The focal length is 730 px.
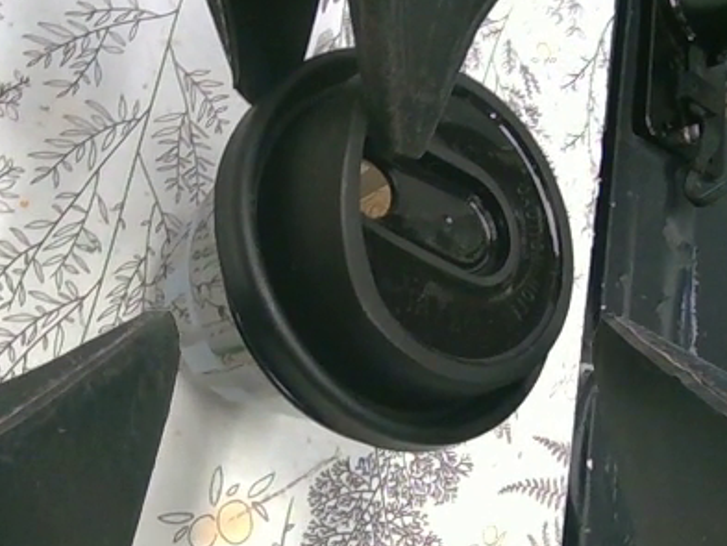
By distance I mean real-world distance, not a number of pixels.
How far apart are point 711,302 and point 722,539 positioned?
1.045 feet

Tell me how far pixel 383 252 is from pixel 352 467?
0.132 meters

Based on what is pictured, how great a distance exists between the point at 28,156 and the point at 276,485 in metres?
0.124

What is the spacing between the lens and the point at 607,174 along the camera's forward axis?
0.355 m

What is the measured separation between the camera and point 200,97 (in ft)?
0.794

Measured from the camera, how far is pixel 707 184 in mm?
391

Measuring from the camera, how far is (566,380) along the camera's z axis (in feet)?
1.016

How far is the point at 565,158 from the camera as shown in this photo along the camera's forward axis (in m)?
0.335

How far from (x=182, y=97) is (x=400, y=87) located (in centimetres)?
13.3

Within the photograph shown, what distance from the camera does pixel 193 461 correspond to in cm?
22.0

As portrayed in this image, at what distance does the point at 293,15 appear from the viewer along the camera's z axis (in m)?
0.151

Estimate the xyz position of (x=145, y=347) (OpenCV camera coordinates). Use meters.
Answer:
(-0.039, 0.013, 0.133)

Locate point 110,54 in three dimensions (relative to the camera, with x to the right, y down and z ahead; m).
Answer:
(-0.080, -0.069, 0.228)

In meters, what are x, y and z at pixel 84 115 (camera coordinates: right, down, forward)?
(-0.084, -0.048, 0.220)

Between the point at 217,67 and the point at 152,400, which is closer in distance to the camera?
the point at 152,400

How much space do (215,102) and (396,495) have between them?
14.8 centimetres

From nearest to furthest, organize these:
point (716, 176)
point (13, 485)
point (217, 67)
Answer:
point (13, 485) → point (217, 67) → point (716, 176)

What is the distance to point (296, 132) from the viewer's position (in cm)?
14.0

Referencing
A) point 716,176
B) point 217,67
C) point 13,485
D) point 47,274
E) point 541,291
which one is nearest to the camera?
point 13,485

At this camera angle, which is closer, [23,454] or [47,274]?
[23,454]

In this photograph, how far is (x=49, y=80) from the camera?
0.217 meters

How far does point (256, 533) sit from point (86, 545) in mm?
123

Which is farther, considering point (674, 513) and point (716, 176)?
point (716, 176)
